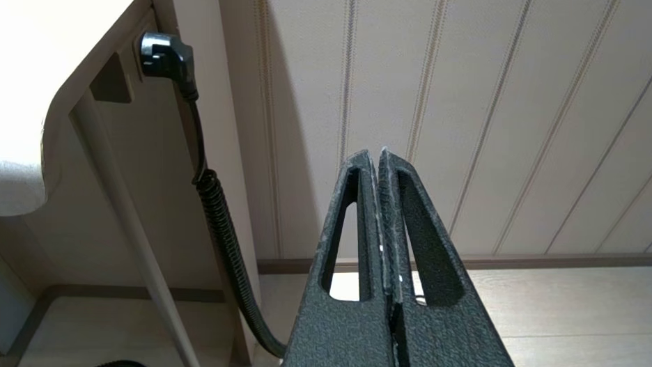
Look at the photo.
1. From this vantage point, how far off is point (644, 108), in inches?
approximately 28.9 in
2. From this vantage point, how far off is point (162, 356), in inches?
approximately 38.4 in
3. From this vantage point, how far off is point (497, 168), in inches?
approximately 32.8 in
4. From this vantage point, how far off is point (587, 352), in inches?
approximately 36.2 in
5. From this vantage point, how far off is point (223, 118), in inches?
approximately 23.6 in
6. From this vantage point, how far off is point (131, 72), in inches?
approximately 13.4 in
